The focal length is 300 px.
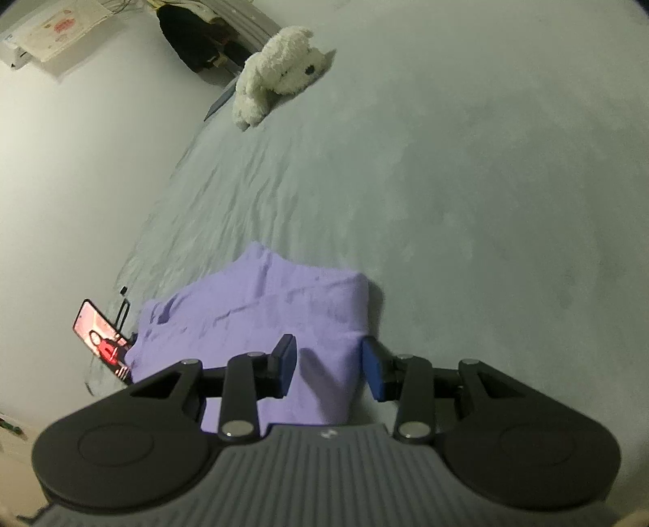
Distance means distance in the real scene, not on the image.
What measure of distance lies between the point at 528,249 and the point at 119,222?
1924 millimetres

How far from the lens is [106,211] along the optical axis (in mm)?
1413

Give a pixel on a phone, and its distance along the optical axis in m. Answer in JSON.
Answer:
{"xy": [101, 336], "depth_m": 0.408}

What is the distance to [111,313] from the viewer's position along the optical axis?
2.661ft

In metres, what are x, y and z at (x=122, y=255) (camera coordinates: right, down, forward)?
(-1.200, -0.076, 1.468)

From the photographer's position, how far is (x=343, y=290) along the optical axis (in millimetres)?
155

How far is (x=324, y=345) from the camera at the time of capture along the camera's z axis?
0.149 m

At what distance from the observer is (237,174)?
46.5cm

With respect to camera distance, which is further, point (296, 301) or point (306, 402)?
point (296, 301)

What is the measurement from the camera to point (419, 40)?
0.296m

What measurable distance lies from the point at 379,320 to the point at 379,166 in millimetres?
128

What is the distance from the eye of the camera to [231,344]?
20.8 centimetres

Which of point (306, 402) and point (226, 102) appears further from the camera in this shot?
point (226, 102)

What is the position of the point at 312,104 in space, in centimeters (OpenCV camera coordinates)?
(-2.3, -24.4, 40.3)

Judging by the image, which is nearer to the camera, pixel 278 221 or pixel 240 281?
pixel 240 281

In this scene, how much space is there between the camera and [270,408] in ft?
0.507

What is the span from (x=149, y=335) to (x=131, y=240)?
1515 mm

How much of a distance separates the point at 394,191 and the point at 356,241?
4.4cm
